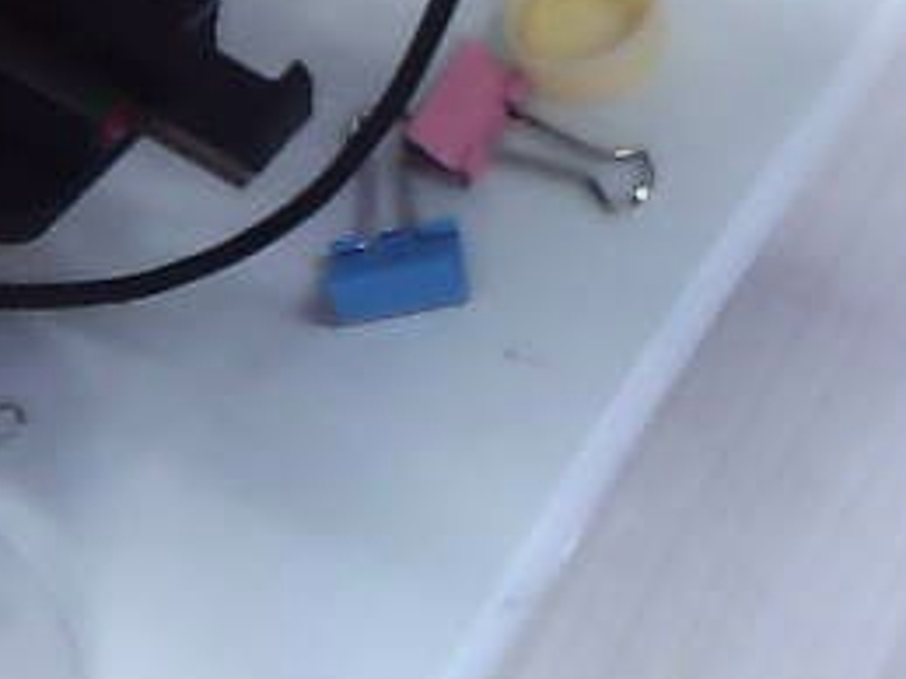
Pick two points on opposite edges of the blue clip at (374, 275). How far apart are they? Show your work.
Real size: about 2.7 cm
Endpoints: (323, 285), (464, 260)
Apparent size = sqrt((464 - 323)^2 + (285 - 260)^2) = 143 px
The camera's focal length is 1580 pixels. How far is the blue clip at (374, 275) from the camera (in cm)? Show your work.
Depth = focal length * real size / apparent size = 1580 * 2.7 / 143 = 29.8 cm
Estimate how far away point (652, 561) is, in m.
0.338
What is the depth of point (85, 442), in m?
0.301
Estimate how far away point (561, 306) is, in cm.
30.1
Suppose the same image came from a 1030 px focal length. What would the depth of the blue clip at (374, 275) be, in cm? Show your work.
Depth = focal length * real size / apparent size = 1030 * 2.7 / 143 = 19.4 cm
